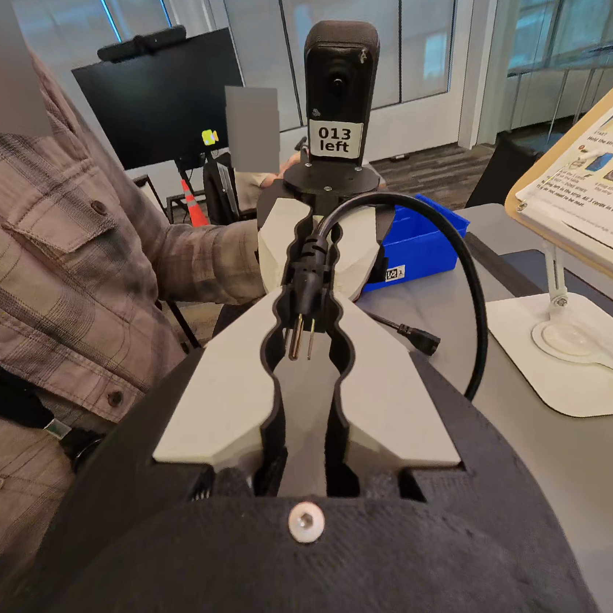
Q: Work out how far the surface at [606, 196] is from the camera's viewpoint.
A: 0.332 m
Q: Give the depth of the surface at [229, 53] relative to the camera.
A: 3.073 m
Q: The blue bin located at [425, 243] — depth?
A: 0.564 m
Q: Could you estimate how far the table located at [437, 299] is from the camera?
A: 0.560 m
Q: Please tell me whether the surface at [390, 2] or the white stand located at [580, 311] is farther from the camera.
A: the surface at [390, 2]
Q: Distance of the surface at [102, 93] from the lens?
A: 3.140 m
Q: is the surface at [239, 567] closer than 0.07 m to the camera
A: yes
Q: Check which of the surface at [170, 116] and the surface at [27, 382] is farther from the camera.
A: the surface at [170, 116]
